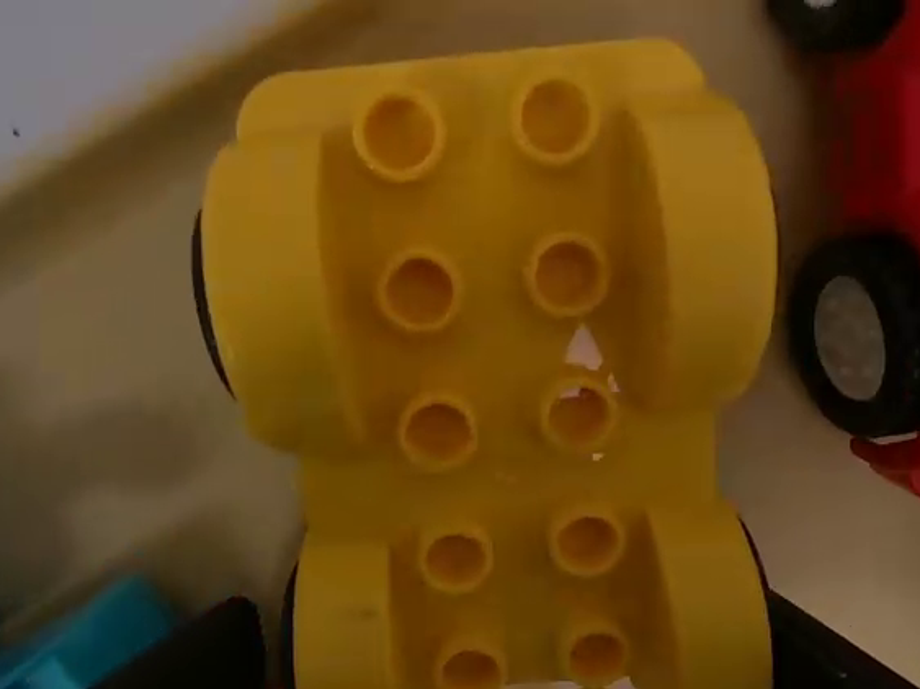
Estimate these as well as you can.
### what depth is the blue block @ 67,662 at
8.2 cm

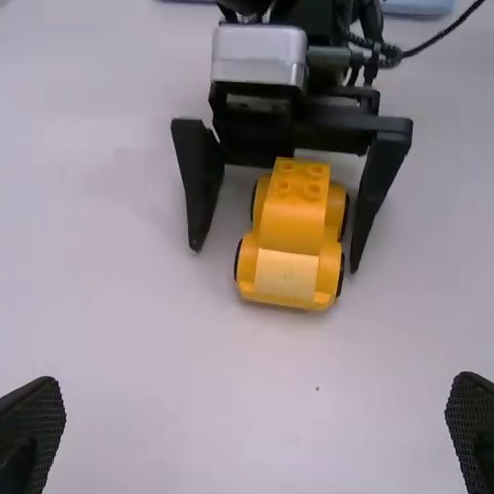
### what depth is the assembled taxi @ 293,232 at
20.6 cm

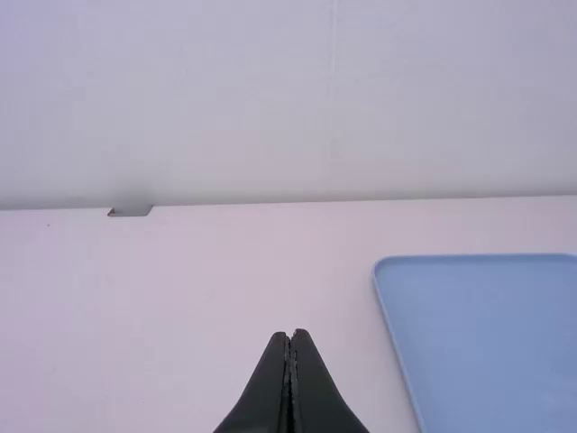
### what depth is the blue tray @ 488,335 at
33.7 cm

